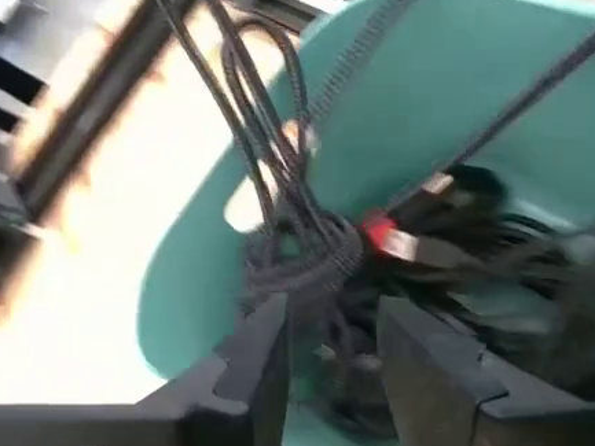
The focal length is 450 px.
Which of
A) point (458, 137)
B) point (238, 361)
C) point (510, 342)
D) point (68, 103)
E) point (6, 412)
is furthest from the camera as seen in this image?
point (68, 103)

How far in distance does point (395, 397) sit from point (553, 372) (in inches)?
4.88

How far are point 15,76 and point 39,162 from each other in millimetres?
782

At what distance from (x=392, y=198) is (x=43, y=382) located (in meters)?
0.391

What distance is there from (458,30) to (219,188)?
4.65 inches

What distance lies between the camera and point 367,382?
213 mm

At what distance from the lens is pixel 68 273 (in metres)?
0.468

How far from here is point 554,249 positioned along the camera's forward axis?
20.2 cm

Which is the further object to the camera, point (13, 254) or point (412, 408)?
point (13, 254)

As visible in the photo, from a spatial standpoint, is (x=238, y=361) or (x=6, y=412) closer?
(x=6, y=412)

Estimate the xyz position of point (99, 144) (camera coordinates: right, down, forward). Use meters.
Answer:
(-0.230, -0.091, 0.516)

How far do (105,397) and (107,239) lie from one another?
156 mm

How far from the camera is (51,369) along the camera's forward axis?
0.427 meters

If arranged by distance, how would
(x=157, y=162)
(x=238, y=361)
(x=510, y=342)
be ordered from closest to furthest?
(x=238, y=361)
(x=510, y=342)
(x=157, y=162)

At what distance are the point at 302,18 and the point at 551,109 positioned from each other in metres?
0.263

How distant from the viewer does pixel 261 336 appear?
79mm

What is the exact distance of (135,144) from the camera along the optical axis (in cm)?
48.2

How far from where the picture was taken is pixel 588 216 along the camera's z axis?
210 mm

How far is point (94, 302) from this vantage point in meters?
0.428

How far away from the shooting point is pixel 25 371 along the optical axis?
17.73 inches

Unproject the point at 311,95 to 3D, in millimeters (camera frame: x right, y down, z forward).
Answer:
(6, -58, 203)

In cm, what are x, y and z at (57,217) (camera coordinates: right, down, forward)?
(-28.1, -0.6, 51.6)

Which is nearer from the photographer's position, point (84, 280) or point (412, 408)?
point (412, 408)
